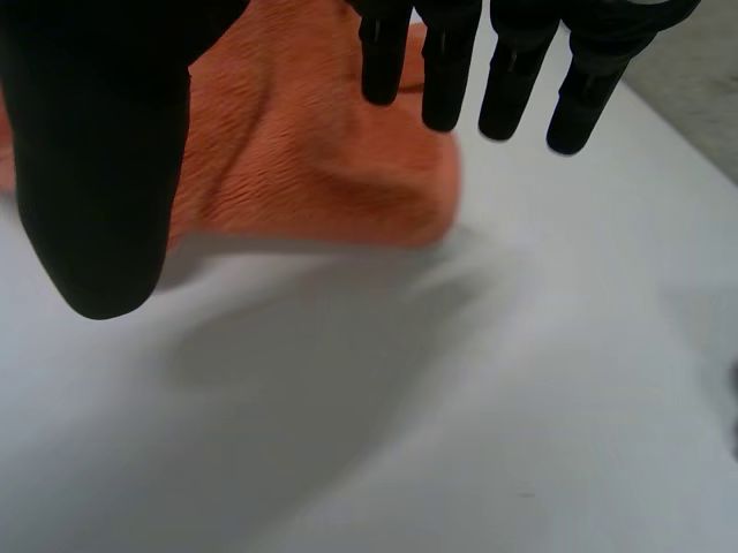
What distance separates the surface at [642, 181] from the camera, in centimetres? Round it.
I'd say 42 cm.
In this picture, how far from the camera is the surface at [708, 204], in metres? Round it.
Roughly 0.47 m.
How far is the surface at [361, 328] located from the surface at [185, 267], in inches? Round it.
3 in
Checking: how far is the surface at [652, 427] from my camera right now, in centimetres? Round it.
Maybe 23 cm.
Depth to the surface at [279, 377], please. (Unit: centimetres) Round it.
17 cm from the camera.
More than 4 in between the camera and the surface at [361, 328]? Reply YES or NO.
YES
